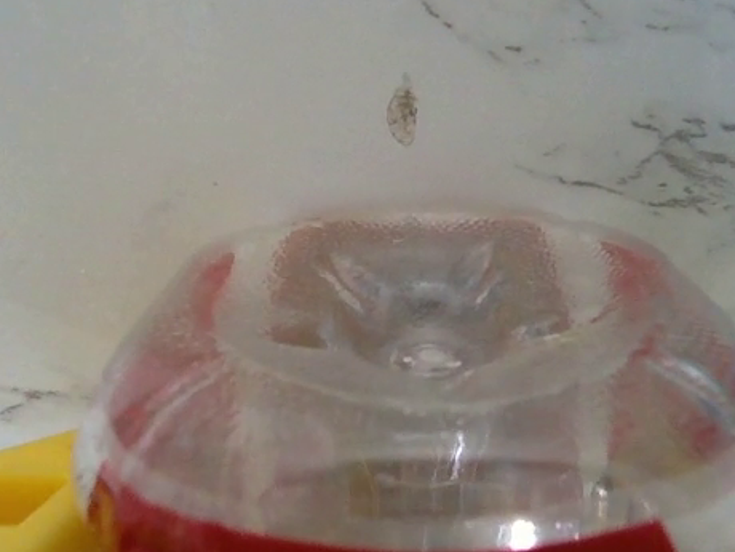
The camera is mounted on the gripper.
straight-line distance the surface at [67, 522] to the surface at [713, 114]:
93mm.
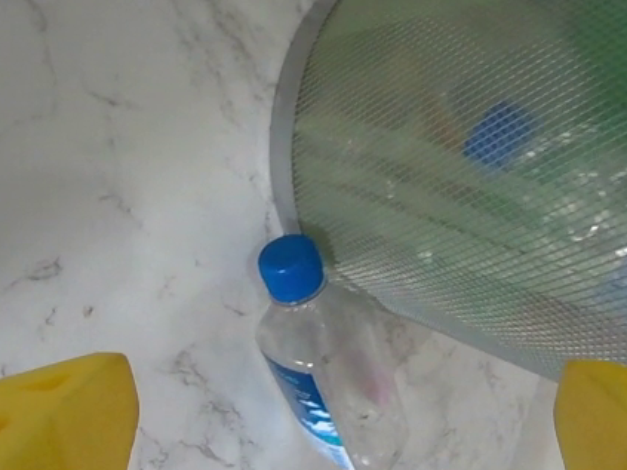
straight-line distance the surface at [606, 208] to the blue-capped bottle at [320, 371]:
160mm.
